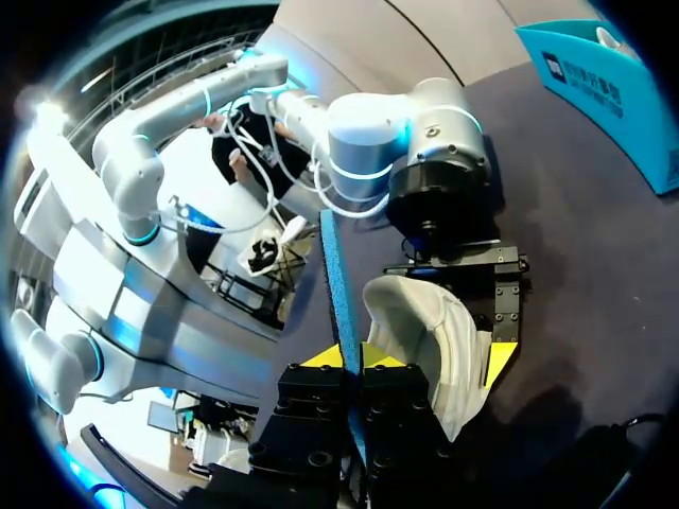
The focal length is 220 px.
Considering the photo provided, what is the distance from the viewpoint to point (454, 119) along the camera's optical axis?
0.192m

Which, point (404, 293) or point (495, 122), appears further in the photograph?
point (495, 122)

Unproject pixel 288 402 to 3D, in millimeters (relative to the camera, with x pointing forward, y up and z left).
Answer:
(69, -53, 25)

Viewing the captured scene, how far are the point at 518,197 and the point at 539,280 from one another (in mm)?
111

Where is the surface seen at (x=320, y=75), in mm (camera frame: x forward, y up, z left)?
(1358, 1530, 275)

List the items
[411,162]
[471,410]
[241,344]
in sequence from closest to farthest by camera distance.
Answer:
[471,410], [411,162], [241,344]

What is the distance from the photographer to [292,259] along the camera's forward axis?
2584mm

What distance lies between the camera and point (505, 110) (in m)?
0.284

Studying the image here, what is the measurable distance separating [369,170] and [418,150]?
0.348 ft

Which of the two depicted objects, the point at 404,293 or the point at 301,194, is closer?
the point at 404,293

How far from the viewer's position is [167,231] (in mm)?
448

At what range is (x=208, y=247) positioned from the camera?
215.8 centimetres

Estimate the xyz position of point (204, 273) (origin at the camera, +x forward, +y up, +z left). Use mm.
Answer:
(2110, -135, 1693)

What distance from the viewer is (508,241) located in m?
0.196

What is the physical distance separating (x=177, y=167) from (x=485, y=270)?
3204mm

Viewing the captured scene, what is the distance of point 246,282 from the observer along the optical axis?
7.935 ft

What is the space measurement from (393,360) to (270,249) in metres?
2.371

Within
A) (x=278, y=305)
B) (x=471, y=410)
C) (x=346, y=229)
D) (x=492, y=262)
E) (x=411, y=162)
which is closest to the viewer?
(x=471, y=410)

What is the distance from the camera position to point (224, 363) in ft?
1.791

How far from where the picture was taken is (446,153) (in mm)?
186

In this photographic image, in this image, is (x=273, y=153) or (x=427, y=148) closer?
(x=427, y=148)

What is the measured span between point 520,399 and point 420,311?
4.99 inches

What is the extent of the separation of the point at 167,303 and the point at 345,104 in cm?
60.9
